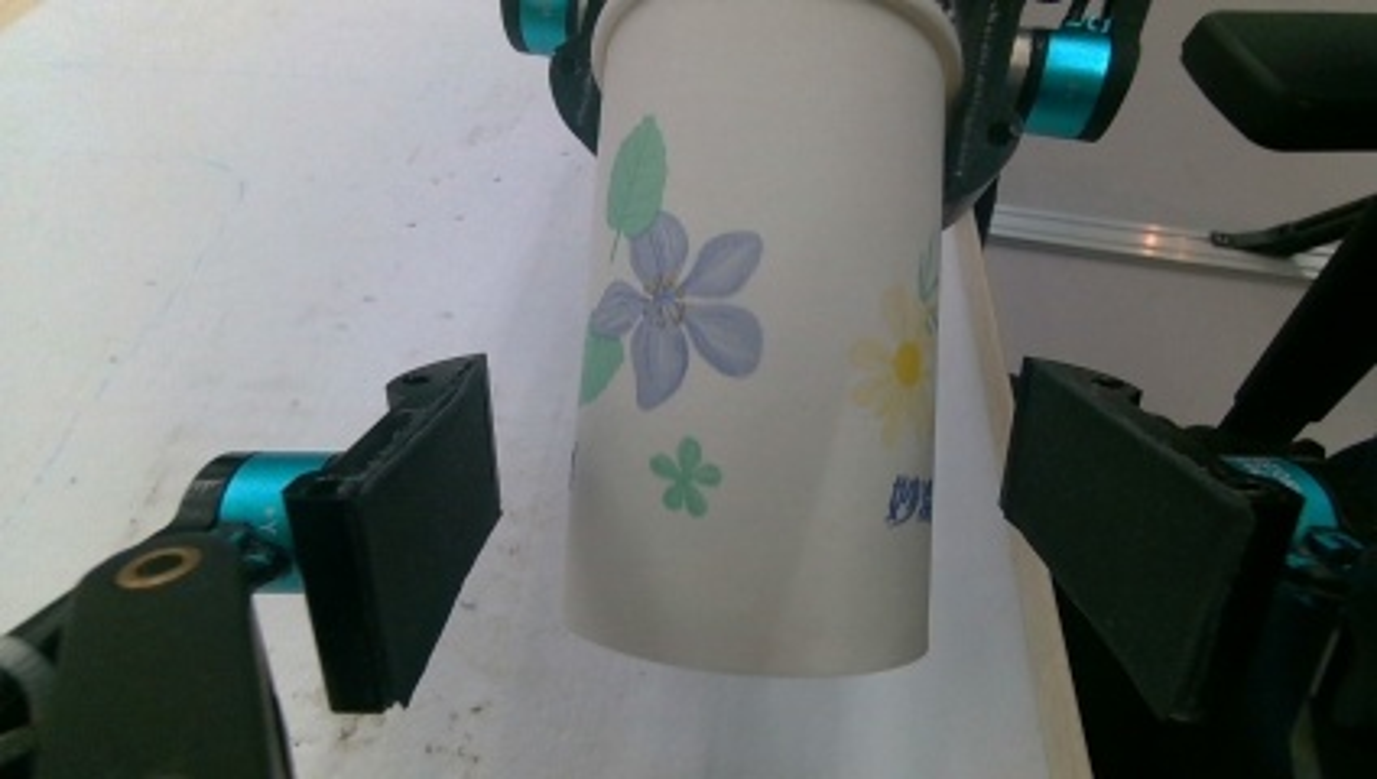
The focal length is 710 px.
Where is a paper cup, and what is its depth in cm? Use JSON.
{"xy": [751, 517], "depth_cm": 8.3}
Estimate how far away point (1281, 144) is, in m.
0.29
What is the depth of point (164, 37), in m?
0.38
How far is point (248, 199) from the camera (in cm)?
30.1
